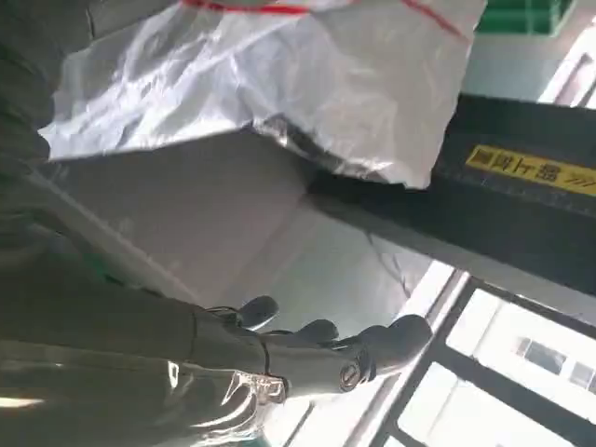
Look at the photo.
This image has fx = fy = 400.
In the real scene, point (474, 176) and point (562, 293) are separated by 9.9 cm, point to point.
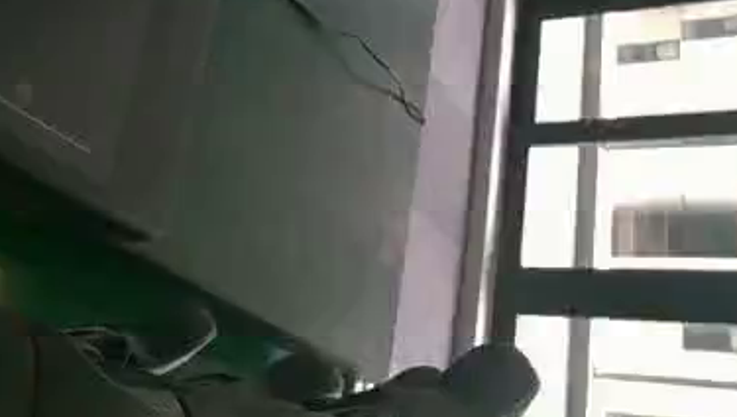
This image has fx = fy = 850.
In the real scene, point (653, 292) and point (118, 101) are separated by 202.9 cm, point to point.
